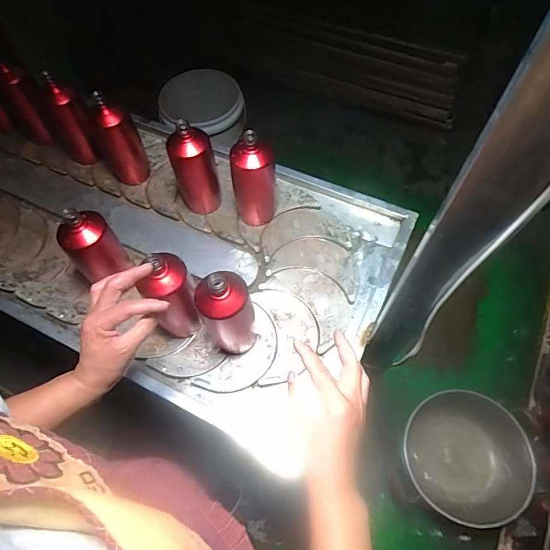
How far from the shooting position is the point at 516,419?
45.54 inches

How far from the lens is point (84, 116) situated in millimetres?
874

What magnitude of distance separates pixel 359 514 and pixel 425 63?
1.691 meters

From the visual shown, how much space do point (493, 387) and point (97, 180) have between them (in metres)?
1.476

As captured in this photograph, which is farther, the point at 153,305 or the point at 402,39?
the point at 402,39

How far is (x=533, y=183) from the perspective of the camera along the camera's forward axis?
0.329 meters

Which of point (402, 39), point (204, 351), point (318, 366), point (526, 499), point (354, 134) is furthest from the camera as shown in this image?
point (354, 134)

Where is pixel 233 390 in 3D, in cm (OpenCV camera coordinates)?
(-7.1, 19.9, 72.1)

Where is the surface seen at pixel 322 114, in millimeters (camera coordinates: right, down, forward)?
(210, -708, 1850)

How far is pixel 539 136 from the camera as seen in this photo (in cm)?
30.3

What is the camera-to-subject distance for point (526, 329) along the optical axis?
1.470 metres

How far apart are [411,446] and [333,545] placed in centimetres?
98.7

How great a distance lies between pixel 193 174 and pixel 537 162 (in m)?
0.607

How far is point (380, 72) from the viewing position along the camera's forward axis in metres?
1.713

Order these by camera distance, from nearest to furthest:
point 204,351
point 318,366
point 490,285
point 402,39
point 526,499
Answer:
point 318,366
point 204,351
point 526,499
point 490,285
point 402,39

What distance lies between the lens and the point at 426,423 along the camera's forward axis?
1.248 meters

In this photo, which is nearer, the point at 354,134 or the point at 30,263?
the point at 30,263

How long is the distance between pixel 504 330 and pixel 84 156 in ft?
4.663

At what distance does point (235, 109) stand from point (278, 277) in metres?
0.858

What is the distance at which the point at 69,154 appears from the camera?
94.1 cm

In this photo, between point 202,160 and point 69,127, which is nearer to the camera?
point 202,160

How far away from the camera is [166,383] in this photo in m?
0.720

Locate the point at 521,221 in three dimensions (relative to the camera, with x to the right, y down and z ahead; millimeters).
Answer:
(210, -45, 358)
